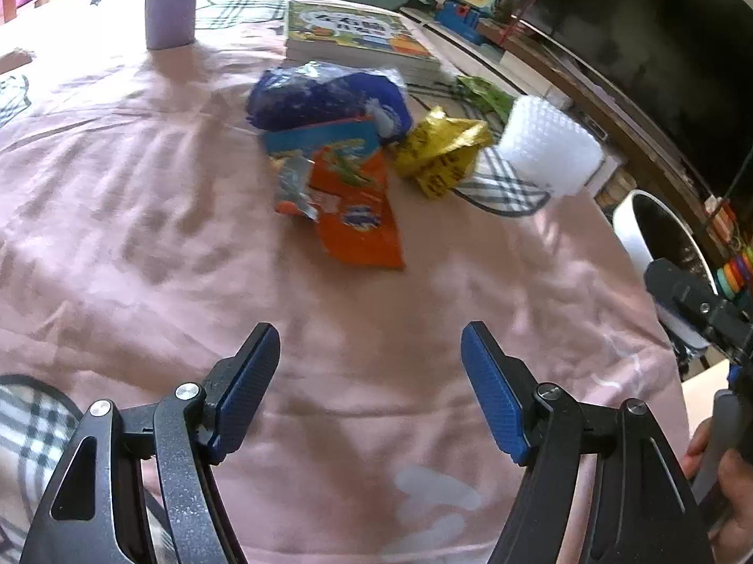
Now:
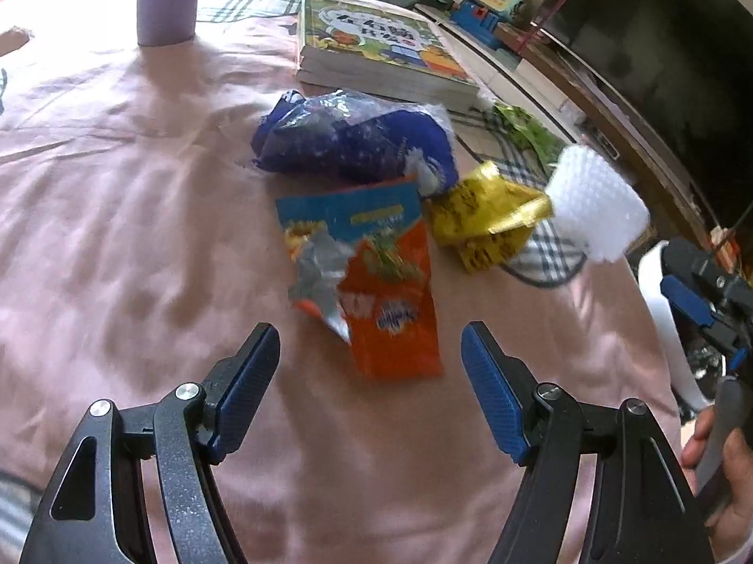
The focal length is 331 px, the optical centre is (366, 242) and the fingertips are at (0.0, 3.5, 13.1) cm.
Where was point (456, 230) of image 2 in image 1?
[413, 161]
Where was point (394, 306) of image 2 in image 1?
[358, 209]
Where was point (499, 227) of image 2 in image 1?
[444, 150]
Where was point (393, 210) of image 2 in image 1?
[355, 142]
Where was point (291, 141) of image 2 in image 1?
[276, 99]
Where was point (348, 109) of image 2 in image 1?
[318, 74]
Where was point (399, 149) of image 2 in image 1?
[359, 99]
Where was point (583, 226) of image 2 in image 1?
[539, 165]
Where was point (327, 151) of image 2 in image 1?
[303, 104]
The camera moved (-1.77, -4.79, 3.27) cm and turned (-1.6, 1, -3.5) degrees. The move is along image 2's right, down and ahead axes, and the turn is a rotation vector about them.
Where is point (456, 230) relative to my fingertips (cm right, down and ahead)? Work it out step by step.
Match in image 1: (413, 161)
Lens distortion: small
Corrected for the turn = (413, 161) rotated by (1.6, -1, 3.5) degrees = (413, 154)
Parallax in y = 154 - 230 = -76 px
Pixels from centre = 154 - 242 = -88 px
Depth = (focal length · move down - pixels from centre · move ahead) / parallax = (331 · (-4.79) - (-88) · 3.27) / (-76) = (-1585.49 - (-287.76)) / (-76) = -1297.73 / (-76) = 17.1 cm
Right of the camera ≈ 4.8 cm
Down from the camera ≈ -0.7 cm
From the fingertips = (right, down, depth) - fingertips = (4.8, -0.7, 17.1) - (0.0, 3.5, 13.1) = (4.8, -4.2, 4.0) cm
Between the fingers? no
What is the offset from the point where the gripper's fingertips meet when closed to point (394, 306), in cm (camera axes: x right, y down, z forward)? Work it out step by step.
Match in image 1: (358, 209)
Lens distortion: small
Corrected for the turn = (358, 209) rotated by (1.6, -1, 3.5) degrees = (355, 199)
Parallax in y = 199 - 306 = -107 px
Pixels from centre = 199 - 242 = -43 px
Depth = (focal length · move down - pixels from centre · move ahead) / parallax = (331 · (-4.79) - (-43) · 3.27) / (-107) = (-1585.49 - (-140.61)) / (-107) = -1444.88 / (-107) = 13.5 cm
Right of the camera = (x - centre x) · depth / focal length = (394 - 366) · 13.5 / 331 = 1.1 cm
Down from the camera = (y - centre y) · depth / focal length = (306 - 242) · 13.5 / 331 = 2.6 cm
From the fingertips = (right, down, depth) - fingertips = (1.1, 2.6, 13.5) - (0.0, 3.5, 13.1) = (1.1, -0.9, 0.4) cm
Between the fingers? maybe
